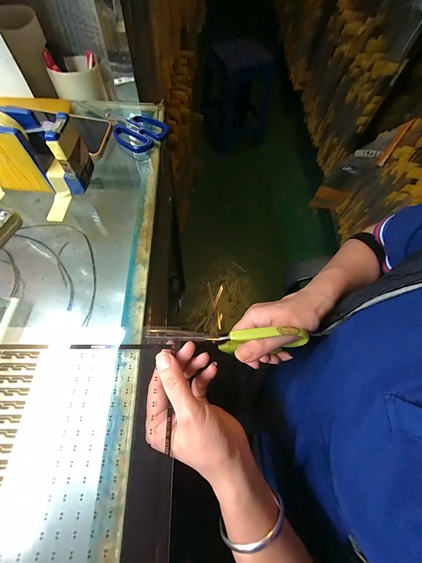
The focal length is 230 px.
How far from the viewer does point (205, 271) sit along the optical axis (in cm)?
126.7

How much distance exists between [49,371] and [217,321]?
86.1 cm

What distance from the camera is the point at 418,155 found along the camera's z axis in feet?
2.226

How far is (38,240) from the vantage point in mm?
469

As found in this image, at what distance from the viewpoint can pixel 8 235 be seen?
0.888 ft

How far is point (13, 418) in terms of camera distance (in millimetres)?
197

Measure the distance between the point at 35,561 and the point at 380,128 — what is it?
1411 millimetres

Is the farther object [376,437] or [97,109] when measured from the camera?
[97,109]

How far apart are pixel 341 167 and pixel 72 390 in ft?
3.674

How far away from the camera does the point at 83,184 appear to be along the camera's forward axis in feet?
0.964

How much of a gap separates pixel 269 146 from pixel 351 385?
1475mm

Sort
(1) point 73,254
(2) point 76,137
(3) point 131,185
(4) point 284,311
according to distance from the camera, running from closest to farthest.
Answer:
(4) point 284,311, (2) point 76,137, (1) point 73,254, (3) point 131,185

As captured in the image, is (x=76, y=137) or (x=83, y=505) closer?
(x=83, y=505)

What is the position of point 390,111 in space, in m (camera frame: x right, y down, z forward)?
(0.689, -0.653, 0.890)

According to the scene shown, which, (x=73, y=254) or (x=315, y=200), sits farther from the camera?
(x=315, y=200)

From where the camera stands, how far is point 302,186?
138.6 centimetres

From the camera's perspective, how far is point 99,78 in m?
0.418

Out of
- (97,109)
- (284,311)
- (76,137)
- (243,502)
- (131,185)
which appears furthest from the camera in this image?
(131,185)

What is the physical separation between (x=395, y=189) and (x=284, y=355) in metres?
0.803

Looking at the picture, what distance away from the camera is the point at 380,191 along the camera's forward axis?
32.65 inches

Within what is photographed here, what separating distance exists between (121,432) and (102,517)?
2.14 inches

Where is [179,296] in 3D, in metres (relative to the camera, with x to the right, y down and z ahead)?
(-0.146, 0.069, 1.059)

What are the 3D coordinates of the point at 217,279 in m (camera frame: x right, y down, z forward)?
(0.033, -0.011, 1.130)
